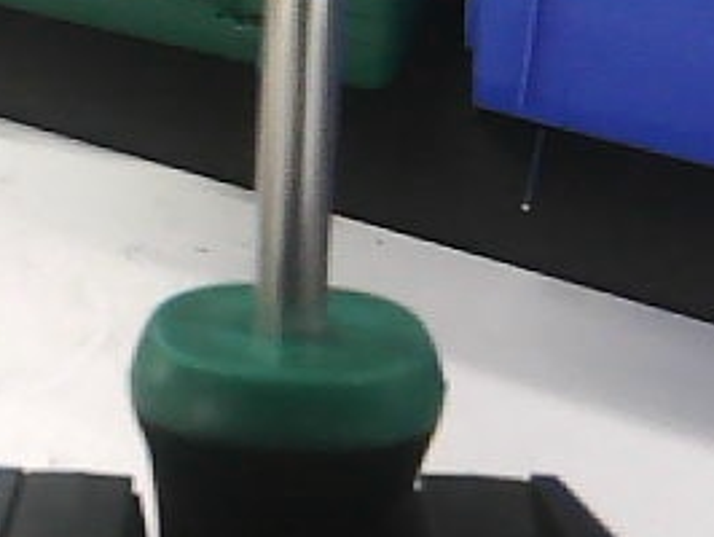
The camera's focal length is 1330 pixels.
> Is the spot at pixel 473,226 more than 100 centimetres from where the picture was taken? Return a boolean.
False
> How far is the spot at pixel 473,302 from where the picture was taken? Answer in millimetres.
621 millimetres.
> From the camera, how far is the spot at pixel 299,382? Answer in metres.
0.099 metres.
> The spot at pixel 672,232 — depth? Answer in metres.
0.617 metres.
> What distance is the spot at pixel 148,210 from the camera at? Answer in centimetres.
65.7 centimetres.
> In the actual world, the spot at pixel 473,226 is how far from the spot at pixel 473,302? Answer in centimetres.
3.9 centimetres.
